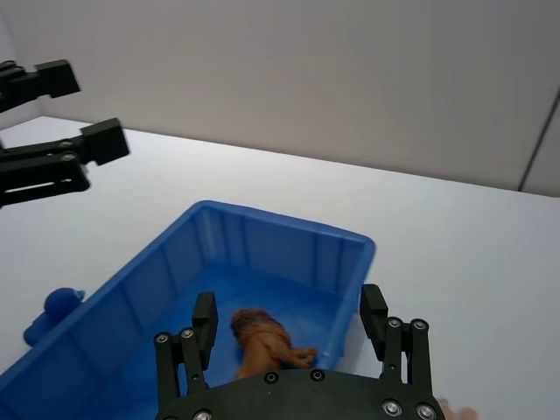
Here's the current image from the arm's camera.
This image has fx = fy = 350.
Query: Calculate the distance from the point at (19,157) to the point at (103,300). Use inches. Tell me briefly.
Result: Approximately 5.2 inches.
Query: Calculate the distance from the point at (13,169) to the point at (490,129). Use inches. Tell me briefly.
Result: Approximately 19.6 inches.
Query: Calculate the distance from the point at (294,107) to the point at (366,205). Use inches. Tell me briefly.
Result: Approximately 7.8 inches.
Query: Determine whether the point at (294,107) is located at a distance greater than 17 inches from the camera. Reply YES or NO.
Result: YES
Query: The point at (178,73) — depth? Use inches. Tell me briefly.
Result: 22.9 inches, roughly.
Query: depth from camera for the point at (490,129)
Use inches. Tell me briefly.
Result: 17.5 inches or so.
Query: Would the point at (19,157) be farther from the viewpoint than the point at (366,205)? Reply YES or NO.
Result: NO
